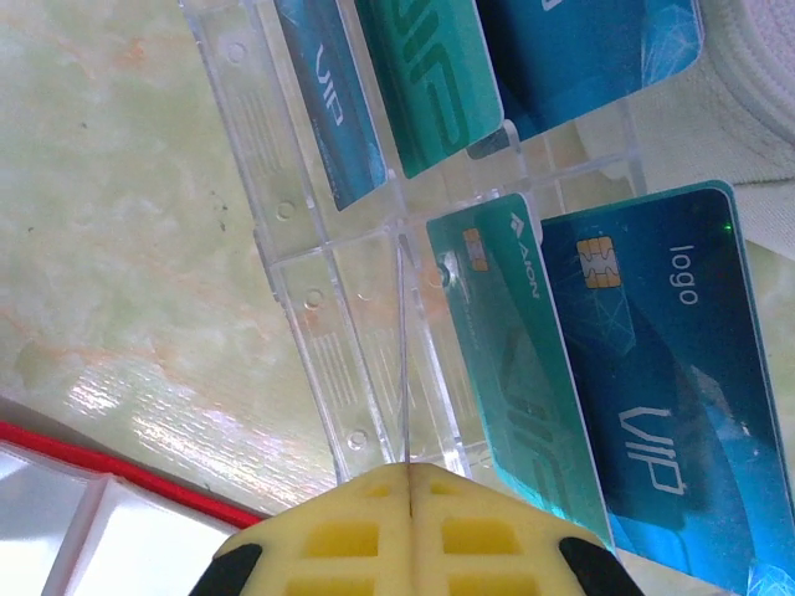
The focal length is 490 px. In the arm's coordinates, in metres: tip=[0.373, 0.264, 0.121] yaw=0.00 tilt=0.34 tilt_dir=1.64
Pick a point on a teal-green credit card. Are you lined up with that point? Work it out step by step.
Teal-green credit card: at (426, 44)
Spot straight below the gripper: (414, 362)
Gap right in the image ≈ 0.005 m
Gap up in the image ≈ 0.094 m
Image right, in the arm's axes = (cos(yaw), sin(yaw)) = (cos(0.00), sin(0.00)) = (1.000, 0.000)
Image up, in the arm's axes = (-sin(yaw), cos(yaw)) = (0.000, 1.000)
Move = gap right * image right + gap up * image up = 0.005 * (1.000, 0.000) + 0.094 * (0.000, 1.000) = (0.005, 0.094) m
New position = tip + move = (0.373, 0.264) + (0.005, 0.094) = (0.378, 0.358) m
Length of the move = sqrt(0.005^2 + 0.094^2) = 0.094 m
Lined up (within 0.02 m)? 0.094 >= 0.02, so no
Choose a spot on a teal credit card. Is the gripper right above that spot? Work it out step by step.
Teal credit card: at (485, 245)
Spot straight below the gripper: (414, 362)
Gap right in the image ≈ 0.018 m
Gap up in the image ≈ 0.047 m
Image right, in the arm's axes = (cos(yaw), sin(yaw)) = (cos(0.00), sin(0.00)) = (1.000, 0.000)
Image up, in the arm's axes = (-sin(yaw), cos(yaw)) = (0.000, 1.000)
Move = gap right * image right + gap up * image up = 0.018 * (1.000, 0.000) + 0.047 * (0.000, 1.000) = (0.018, 0.047) m
New position = tip + move = (0.373, 0.264) + (0.018, 0.047) = (0.391, 0.311) m
Length of the move = sqrt(0.018^2 + 0.047^2) = 0.050 m
Lined up (within 0.02 m)? 0.050 >= 0.02, so no
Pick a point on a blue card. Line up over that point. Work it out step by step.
Blue card: at (650, 282)
Spot straight below the gripper: (414, 362)
Gap right in the image ≈ 0.048 m
Gap up in the image ≈ 0.038 m
Image right, in the arm's axes = (cos(yaw), sin(yaw)) = (cos(0.00), sin(0.00)) = (1.000, 0.000)
Image up, in the arm's axes = (-sin(yaw), cos(yaw)) = (0.000, 1.000)
Move = gap right * image right + gap up * image up = 0.048 * (1.000, 0.000) + 0.038 * (0.000, 1.000) = (0.048, 0.038) m
New position = tip + move = (0.373, 0.264) + (0.048, 0.038) = (0.421, 0.302) m
Length of the move = sqrt(0.048^2 + 0.038^2) = 0.061 m
Lined up before moving (within 0.02 m)? 0.061 >= 0.02, so no
